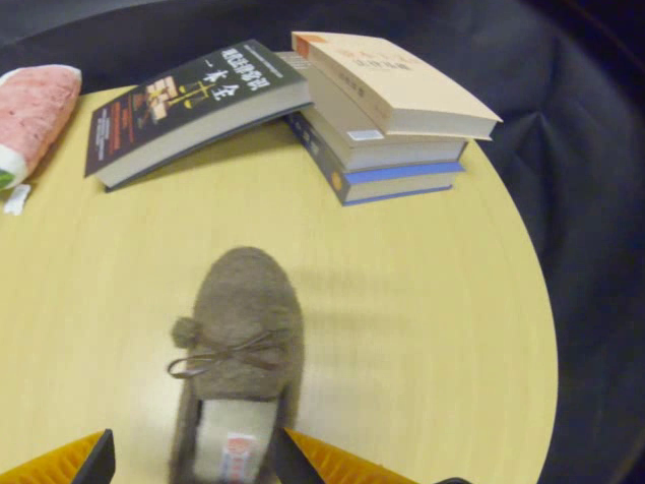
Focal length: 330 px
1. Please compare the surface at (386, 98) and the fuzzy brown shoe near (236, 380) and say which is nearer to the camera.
The fuzzy brown shoe near (236, 380) is closest.
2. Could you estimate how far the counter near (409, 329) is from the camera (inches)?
Depth: 11.5 in.
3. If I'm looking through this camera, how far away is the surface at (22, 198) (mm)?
It's 291 mm away.
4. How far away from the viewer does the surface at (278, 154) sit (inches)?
It's roughly 15.5 in from the lens.
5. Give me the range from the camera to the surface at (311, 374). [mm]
Roughly 249 mm from the viewpoint.
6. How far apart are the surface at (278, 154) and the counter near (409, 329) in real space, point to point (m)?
I get 0.271 m.
